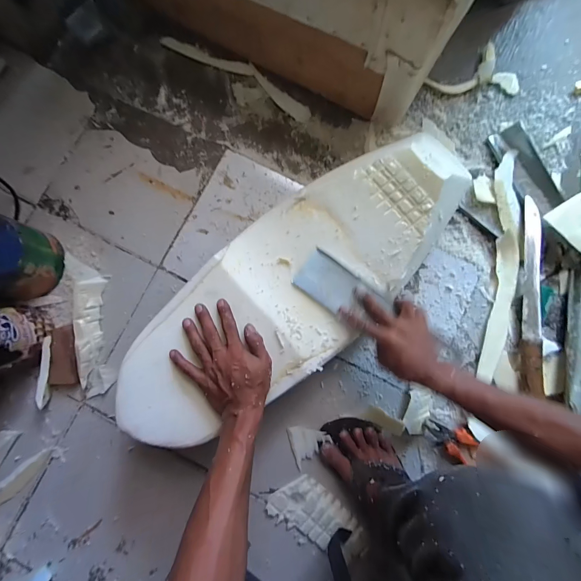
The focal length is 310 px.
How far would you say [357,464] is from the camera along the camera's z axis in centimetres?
54.3

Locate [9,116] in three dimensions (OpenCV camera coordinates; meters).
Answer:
(-0.608, -0.376, 0.666)

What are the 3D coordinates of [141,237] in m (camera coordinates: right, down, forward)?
(-0.309, -0.109, 0.638)

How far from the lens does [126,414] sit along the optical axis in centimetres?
45.9

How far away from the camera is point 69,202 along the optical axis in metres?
0.646

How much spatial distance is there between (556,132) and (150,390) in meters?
0.938

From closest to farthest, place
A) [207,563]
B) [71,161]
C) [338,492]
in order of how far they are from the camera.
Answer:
[207,563] → [338,492] → [71,161]

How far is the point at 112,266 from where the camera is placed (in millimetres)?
630

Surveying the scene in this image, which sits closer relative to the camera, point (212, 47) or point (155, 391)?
point (155, 391)

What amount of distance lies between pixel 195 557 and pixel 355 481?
0.307 m

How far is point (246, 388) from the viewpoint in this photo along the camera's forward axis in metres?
0.441

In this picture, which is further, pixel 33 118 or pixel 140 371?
pixel 33 118

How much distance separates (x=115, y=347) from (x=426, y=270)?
0.640 m

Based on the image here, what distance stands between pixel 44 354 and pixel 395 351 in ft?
2.071

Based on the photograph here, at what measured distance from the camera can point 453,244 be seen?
634 millimetres

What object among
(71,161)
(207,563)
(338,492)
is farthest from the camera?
(71,161)

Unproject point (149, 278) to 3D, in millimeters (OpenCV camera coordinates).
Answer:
(-286, -25, 624)

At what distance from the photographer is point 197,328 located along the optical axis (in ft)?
1.559

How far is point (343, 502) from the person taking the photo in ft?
1.865

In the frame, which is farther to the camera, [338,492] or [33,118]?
[33,118]

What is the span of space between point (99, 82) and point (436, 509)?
3.112 ft

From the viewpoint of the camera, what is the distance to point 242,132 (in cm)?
68.3

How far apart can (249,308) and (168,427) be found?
21.4 cm
